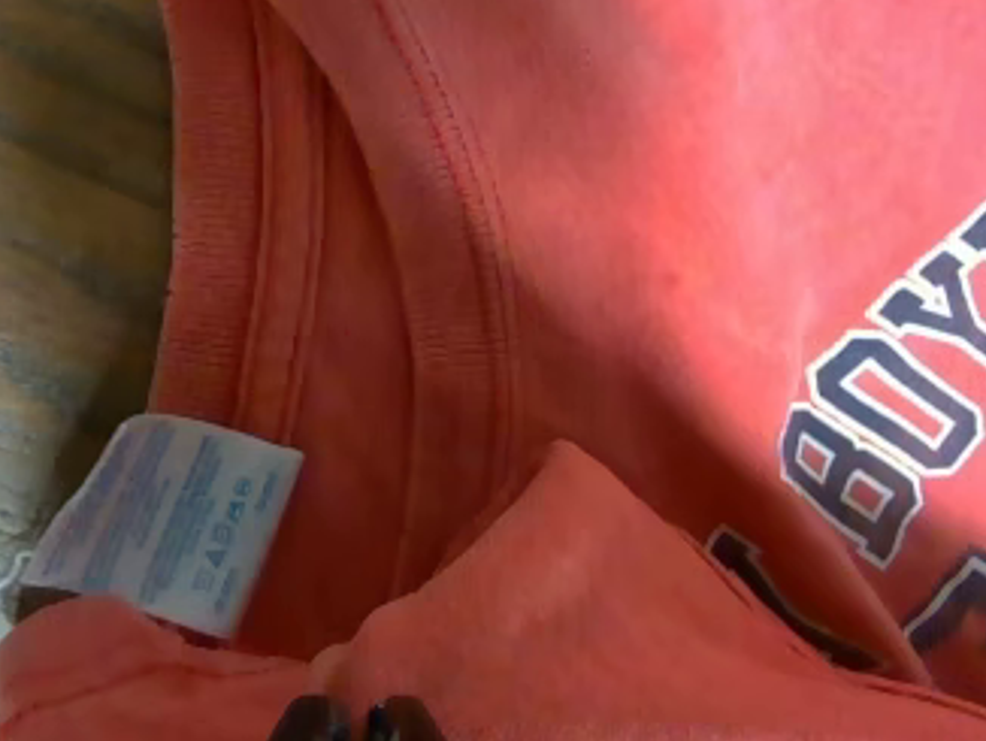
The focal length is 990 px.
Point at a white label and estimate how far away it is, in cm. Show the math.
Pixel: (158, 533)
Edge pixels: (81, 492), (265, 550)
Size in the image = sqrt((265 - 81)^2 + (550 - 492)^2) = 193 px
Physical size ≈ 3.0 cm
Depth = focal length * physical size / size in the image = 990 * 3.0 / 193 = 15.4 cm
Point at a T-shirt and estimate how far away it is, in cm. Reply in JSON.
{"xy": [745, 276], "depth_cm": 18.4}
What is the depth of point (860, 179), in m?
0.191
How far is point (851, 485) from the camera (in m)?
0.200
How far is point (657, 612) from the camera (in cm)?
16.4
